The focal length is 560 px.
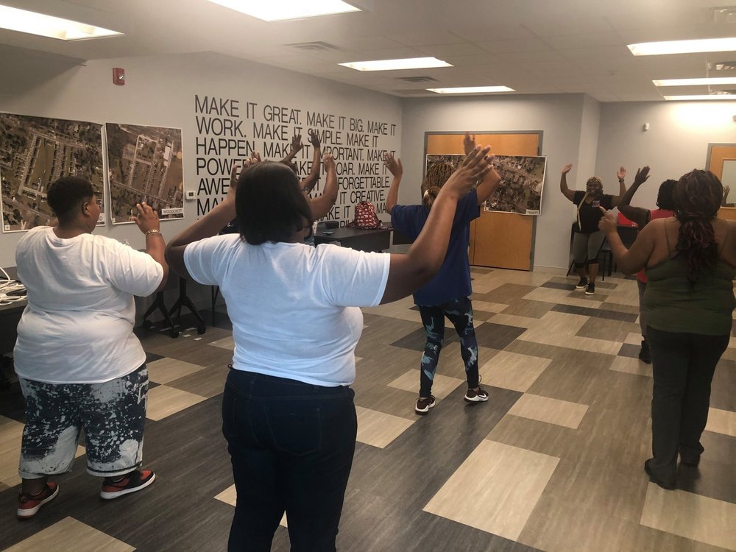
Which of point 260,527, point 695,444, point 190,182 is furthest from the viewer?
point 190,182

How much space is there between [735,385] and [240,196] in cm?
430

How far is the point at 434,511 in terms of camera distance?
2.59m

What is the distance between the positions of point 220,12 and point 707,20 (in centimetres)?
346

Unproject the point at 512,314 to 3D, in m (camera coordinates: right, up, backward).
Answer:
(1.61, -0.43, -6.29)

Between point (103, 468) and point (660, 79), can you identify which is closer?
point (103, 468)

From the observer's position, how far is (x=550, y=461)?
3.06m

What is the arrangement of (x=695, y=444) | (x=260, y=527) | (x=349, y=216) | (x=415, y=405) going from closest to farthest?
(x=260, y=527), (x=695, y=444), (x=415, y=405), (x=349, y=216)

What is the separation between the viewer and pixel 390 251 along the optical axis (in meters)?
8.58

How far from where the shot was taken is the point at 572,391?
4070 millimetres

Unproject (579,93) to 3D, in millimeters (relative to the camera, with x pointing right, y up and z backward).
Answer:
(3037, 2625, -8094)

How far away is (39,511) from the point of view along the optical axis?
8.29 feet

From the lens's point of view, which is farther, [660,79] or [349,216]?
[349,216]

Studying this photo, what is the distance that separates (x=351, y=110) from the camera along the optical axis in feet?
26.8

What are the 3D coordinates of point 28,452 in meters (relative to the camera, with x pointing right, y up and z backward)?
(-1.48, -0.77, -2.46)

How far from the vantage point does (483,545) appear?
2.35m

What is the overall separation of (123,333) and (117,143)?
3.23 meters

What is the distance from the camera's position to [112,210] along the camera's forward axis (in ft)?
16.8

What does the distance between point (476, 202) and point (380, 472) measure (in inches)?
60.2

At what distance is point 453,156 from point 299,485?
8.37 meters

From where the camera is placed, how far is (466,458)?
10.1ft

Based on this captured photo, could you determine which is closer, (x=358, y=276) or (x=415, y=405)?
(x=358, y=276)

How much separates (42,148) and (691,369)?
4.75 m
